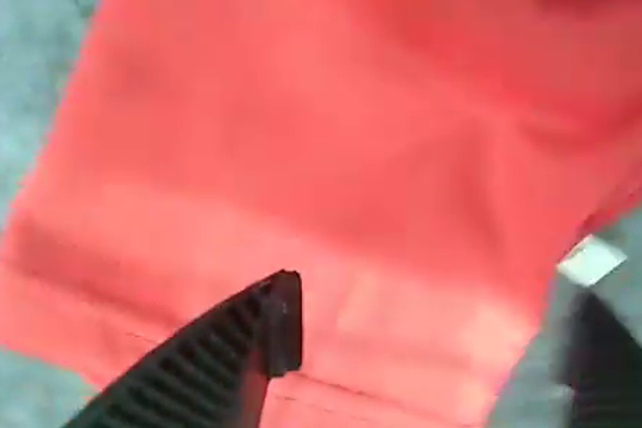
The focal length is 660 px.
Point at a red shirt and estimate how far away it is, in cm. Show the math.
Position in the image: (337, 112)
Endpoints: (85, 38), (573, 244)
Size in the image = sqrt((573 - 85)^2 + (244 - 38)^2) = 530 px
Real size ≈ 15.2 cm
Distance = focal length * real size / size in the image = 660 * 15.2 / 530 = 18.9 cm
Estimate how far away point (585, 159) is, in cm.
18.3
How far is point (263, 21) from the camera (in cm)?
18.2
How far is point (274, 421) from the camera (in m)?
0.228
